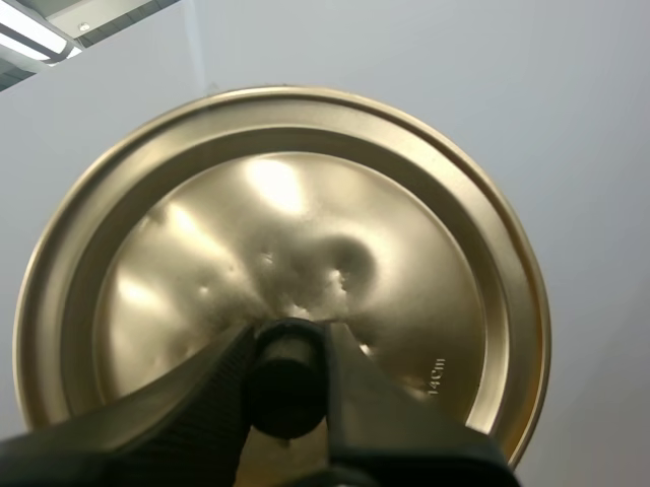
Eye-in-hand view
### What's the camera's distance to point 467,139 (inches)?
It's about 14.8 in away.

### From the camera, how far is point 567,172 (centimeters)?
Close to 38.4 cm.

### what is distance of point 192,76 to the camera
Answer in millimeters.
Estimated at 369 mm.

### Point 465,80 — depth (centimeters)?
37.0 cm, roughly.

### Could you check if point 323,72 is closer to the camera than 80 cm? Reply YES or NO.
YES

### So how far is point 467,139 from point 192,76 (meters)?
About 0.267 m apart.

